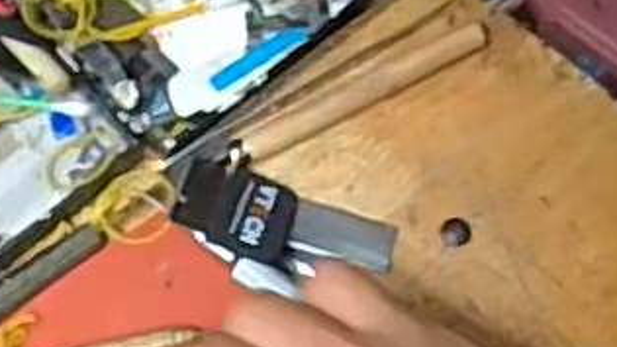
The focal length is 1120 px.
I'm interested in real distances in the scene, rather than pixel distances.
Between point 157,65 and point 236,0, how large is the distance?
0.041m

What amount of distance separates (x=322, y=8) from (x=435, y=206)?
0.093m

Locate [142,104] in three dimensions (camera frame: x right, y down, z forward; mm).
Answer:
(-62, -26, 416)

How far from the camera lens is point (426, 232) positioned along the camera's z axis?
15.73 inches

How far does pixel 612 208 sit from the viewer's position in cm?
40.0

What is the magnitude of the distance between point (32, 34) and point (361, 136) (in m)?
0.129

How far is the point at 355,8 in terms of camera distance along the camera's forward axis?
0.435 metres

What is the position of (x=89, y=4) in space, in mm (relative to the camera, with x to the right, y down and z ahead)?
(-84, -65, 427)

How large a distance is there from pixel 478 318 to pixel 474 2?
0.128m

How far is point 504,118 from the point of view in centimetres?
41.5

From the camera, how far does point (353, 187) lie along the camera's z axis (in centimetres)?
40.7

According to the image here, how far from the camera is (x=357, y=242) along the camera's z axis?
398mm

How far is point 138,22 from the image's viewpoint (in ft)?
1.421

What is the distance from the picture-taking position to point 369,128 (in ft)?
1.362

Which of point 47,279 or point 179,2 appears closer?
point 47,279

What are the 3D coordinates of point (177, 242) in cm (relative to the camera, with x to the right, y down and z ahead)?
(-4.6, 2.4, 39.5)

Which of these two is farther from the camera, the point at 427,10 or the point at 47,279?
the point at 427,10

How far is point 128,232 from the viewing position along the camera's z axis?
1.304 ft

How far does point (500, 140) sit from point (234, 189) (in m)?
0.100

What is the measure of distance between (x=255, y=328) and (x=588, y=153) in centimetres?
15.4
